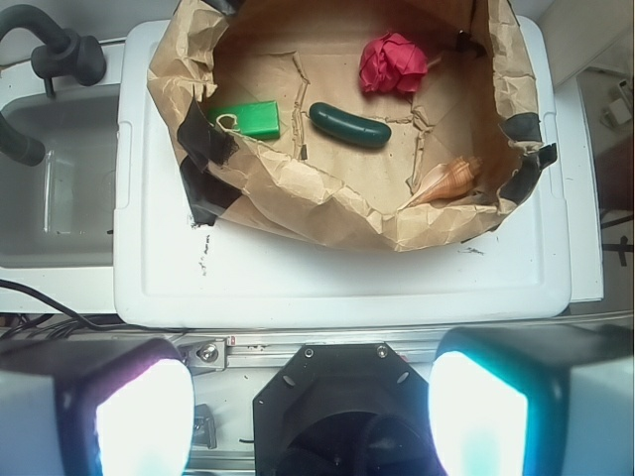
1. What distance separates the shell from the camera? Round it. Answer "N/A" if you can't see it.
The camera sees the shell at a depth of 27 cm.
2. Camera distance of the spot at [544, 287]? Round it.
Measured from the camera, the spot at [544, 287] is 28 cm away.
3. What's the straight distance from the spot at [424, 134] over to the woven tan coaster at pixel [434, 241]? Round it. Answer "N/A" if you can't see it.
N/A
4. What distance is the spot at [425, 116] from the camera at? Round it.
The depth at the spot at [425, 116] is 30 cm.
